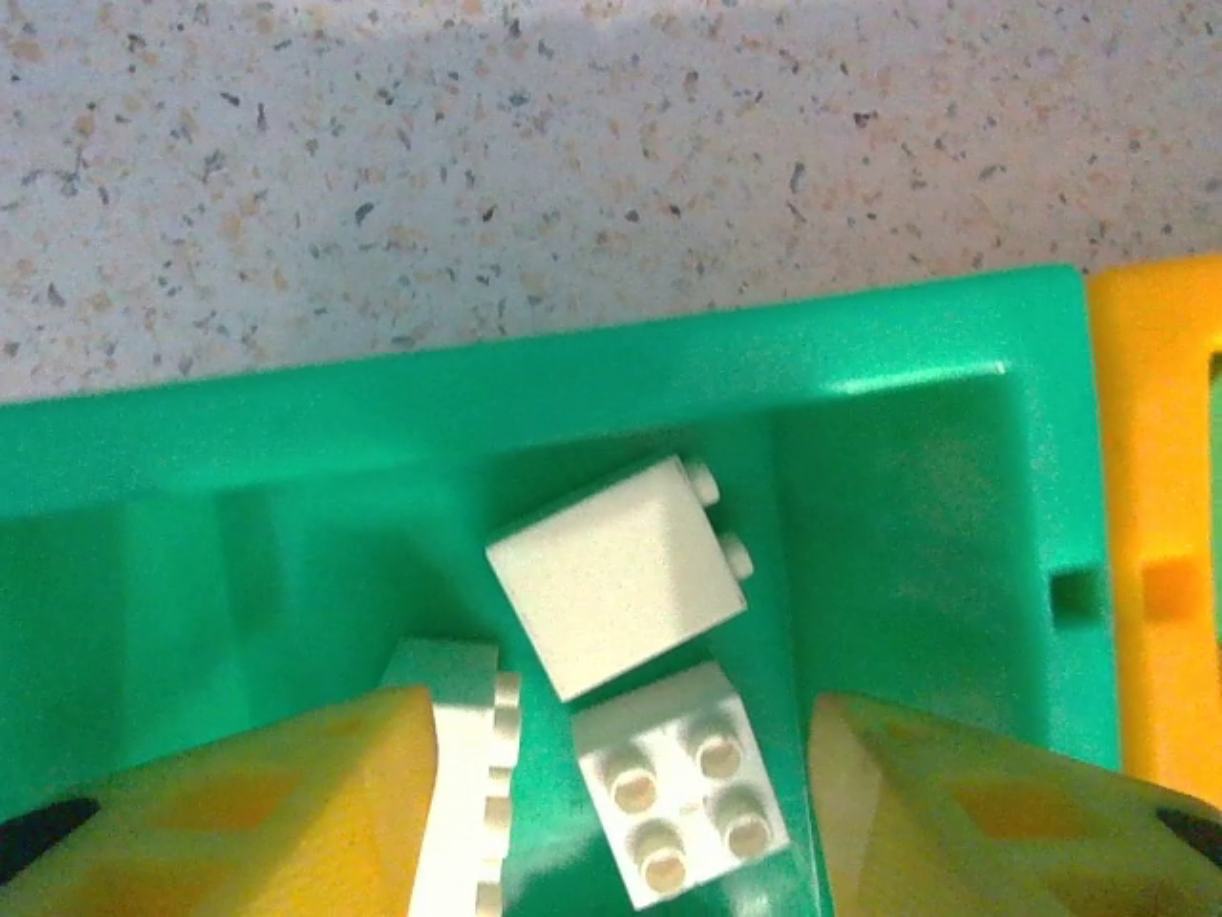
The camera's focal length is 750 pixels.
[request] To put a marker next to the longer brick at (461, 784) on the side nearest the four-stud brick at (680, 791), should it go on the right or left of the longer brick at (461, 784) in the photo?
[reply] right
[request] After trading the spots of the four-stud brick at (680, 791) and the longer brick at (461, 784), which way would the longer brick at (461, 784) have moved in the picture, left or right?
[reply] right
